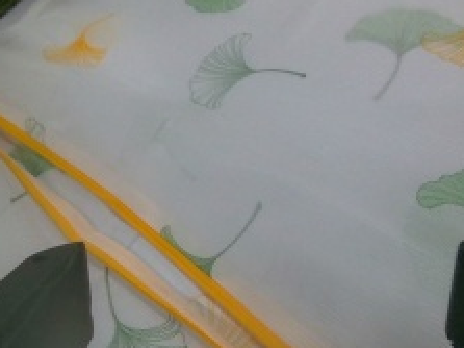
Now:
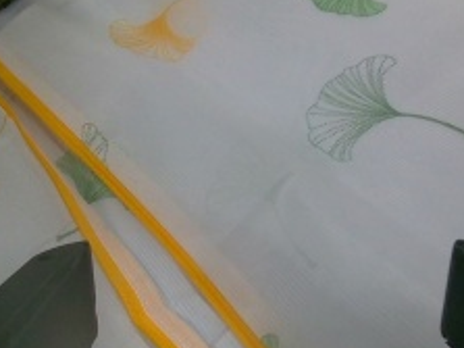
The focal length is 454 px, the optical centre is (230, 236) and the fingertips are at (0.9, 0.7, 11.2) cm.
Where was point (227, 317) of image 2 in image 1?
[137, 226]
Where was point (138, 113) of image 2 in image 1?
[67, 105]
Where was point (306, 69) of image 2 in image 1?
[189, 53]
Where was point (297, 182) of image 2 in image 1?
[184, 128]
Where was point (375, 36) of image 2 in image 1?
[237, 22]
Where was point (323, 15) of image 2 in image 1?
[201, 15]
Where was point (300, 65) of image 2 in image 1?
[184, 52]
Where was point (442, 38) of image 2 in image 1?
[283, 15]
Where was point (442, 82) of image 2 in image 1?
[283, 44]
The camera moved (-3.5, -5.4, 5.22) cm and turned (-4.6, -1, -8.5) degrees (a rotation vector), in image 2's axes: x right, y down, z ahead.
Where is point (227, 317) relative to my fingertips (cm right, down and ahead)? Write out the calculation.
In image 1: (137, 226)
Lens distortion: small
Corrected for the turn = (137, 226) rotated by (4.6, 1, 8.5) degrees = (150, 176)
Disparity in y = 176 − 317 = -141 px
Pixels from centre = 176 − 236 = -60 px
Depth = (focal length × move down − pixels from centre × move ahead) / disparity = (454 × (-5.4) − (-60) × 5.22) / (-141) = (-2451.6 − (-313.2)) / (-141) = -2138.4 / (-141) = 15.2 cm
Right of the camera = (x − centre x) × depth / focal length = (227 − 230) × 15.2 / 454 = -0.1 cm
Down from the camera = (y − centre y) × depth / focal length = (317 − 236) × 15.2 / 454 = 2.7 cm
Offset = (right, down, depth) − fingertips = (-0.1, 2.7, 15.2) − (0.9, 0.7, 11.2) = (-1.0, 2.0, 4.0) cm
Between the fingers? no
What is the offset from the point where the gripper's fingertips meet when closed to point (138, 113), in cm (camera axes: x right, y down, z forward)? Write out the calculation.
In image 1: (67, 105)
Lens distortion: small
Corrected for the turn = (67, 105) rotated by (4.6, 1, 8.5) degrees = (96, 43)
Disparity in y = 43 − 113 = -70 px
Pixels from centre = 43 − 236 = -193 px
Depth = (focal length × move down − pixels from centre × move ahead) / disparity = (454 × (-5.4) − (-193) × 5.22) / (-70) = (-2451.6 − (-1007.46)) / (-70) = -1444.14 / (-70) = 20.6 cm
Right of the camera = (x − centre x) × depth / focal length = (138 − 230) × 20.6 / 454 = -4.2 cm
Down from the camera = (y − centre y) × depth / focal length = (113 − 236) × 20.6 / 454 = -5.6 cm
Offset = (right, down, depth) − fingertips = (-4.2, -5.6, 20.6) − (0.9, 0.7, 11.2) = (-5.1, -6.3, 9.4) cm
Between the fingers? no
